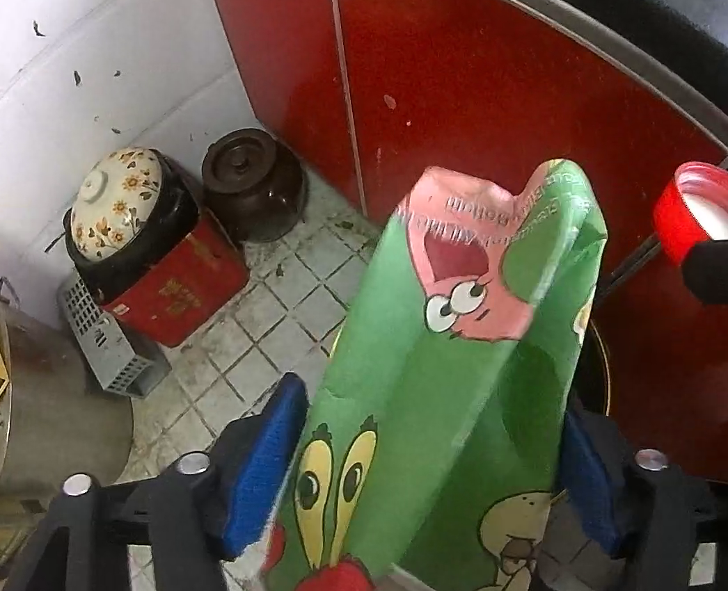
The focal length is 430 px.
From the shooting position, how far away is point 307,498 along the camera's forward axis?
0.092m

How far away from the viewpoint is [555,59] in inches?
9.20

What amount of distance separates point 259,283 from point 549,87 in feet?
2.577

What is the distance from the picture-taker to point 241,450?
0.270 feet

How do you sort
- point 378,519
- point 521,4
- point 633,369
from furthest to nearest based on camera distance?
point 633,369
point 521,4
point 378,519

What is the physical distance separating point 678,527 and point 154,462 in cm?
98.8

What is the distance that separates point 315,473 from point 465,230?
2.91 inches

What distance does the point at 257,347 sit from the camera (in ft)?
2.924

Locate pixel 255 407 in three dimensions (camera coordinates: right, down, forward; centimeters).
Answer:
(-22.9, 23.1, 84.7)

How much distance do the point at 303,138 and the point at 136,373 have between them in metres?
0.584

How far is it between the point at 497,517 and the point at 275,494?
4.9cm

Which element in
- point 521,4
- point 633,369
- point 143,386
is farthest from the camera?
point 143,386

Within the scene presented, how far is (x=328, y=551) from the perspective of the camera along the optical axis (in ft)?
0.269

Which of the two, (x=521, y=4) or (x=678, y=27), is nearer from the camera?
(x=678, y=27)

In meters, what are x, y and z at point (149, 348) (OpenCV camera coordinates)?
(-0.461, 0.117, 0.829)

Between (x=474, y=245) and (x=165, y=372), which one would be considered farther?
(x=165, y=372)

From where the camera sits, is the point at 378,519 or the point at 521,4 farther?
the point at 521,4

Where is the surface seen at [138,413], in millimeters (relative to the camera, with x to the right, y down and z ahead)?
(-523, 272, 859)

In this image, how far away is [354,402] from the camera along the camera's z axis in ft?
0.325

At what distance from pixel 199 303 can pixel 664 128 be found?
33.22 inches

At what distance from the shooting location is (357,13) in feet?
1.189

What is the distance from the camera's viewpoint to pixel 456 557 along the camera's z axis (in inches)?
3.21

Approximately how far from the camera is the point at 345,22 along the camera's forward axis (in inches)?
15.45
